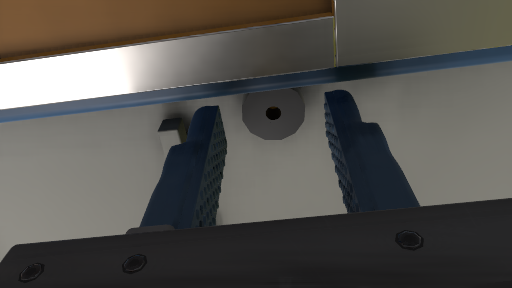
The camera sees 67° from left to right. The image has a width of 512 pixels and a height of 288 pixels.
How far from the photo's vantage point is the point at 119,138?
196 millimetres

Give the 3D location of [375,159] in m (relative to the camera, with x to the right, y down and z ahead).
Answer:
(0.034, 0.004, 0.111)

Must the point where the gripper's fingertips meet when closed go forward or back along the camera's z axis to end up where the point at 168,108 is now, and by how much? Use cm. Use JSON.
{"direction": "forward", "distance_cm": 2.3}

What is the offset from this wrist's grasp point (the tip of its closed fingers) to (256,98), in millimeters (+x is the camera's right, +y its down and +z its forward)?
(-7, -9, 2)

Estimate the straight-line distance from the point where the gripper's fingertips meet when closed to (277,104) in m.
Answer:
0.007

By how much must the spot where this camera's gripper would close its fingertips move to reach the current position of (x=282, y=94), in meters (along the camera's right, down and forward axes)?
(0.004, -0.010, 0.000)

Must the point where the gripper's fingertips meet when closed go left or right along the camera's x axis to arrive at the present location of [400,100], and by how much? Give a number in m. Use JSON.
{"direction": "right", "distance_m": 0.060}

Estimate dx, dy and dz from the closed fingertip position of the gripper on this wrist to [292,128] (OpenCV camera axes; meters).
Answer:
(0.009, 0.004, 0.009)

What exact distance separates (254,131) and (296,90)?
2.6 centimetres

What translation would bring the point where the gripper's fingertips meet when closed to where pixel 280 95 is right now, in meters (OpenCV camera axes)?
(0.003, -0.010, 0.001)

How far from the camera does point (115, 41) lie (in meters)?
0.099

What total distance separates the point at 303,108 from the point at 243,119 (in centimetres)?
2.6

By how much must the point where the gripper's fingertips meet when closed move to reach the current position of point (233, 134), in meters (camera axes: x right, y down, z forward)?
(-0.019, 0.006, 0.030)

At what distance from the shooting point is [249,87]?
124 millimetres

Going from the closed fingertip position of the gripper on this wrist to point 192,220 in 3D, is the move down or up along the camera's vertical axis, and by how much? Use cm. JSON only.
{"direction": "down", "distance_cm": 3.0}

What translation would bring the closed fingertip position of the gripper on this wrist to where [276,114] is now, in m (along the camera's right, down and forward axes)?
(0.002, -0.003, 0.011)

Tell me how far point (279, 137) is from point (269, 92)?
0.074ft

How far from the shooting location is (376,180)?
103 mm

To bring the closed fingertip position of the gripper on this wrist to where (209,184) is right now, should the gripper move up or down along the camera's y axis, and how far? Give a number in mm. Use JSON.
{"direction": "down", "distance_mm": 23}

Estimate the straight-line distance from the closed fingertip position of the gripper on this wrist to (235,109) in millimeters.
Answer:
29
